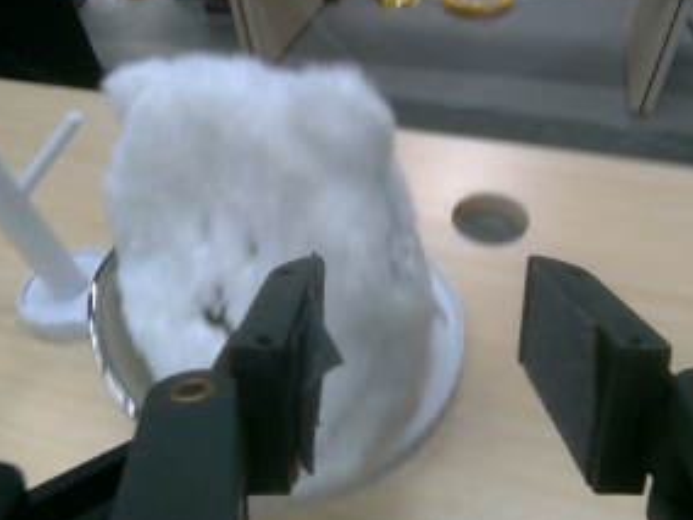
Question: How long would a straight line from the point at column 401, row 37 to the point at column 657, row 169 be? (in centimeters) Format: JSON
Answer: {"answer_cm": 167.4}

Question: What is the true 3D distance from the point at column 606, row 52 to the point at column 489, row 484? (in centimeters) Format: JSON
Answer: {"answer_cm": 184.5}

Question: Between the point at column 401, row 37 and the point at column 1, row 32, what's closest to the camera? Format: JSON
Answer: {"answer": "point at column 1, row 32"}

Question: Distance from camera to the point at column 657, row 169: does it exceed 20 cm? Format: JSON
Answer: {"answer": true}

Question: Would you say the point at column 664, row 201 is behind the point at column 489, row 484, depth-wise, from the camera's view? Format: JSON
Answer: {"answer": true}

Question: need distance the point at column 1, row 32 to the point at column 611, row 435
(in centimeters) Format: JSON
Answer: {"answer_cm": 143.4}

